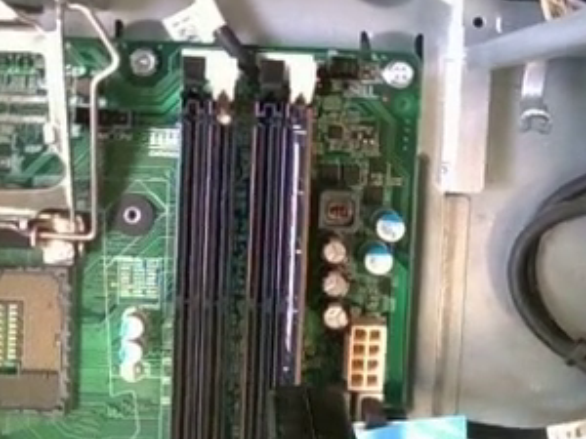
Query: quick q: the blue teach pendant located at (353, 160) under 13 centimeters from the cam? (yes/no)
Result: No blue teach pendant in this image.
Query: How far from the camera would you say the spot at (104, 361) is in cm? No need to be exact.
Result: Around 22 centimeters.
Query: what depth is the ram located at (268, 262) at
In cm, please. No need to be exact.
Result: Around 22 centimeters.
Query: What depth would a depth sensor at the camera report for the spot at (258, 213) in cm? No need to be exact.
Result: Around 21 centimeters.
